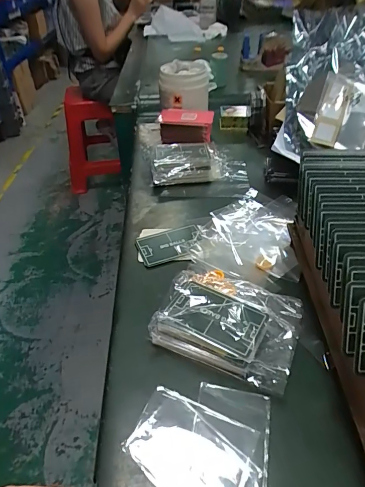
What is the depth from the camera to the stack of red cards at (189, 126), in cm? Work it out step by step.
Edges: (159, 121), (213, 121)
True size across the line of sight ≈ 9.9 cm
Size in the image = 213 - 159 = 54 px
Focal length ≈ 350 px
Distance from the camera = focal length · true size / size in the image = 350 · 9.9 / 54 = 64.2 cm
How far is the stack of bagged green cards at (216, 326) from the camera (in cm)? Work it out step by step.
Edges: (153, 313), (291, 364)
True size across the line of sight ≈ 13.7 cm
Size in the image = √((291 - 153)² + (364 - 313)²) = 147 px
Distance from the camera = focal length · true size / size in the image = 350 · 13.7 / 147 = 32.6 cm
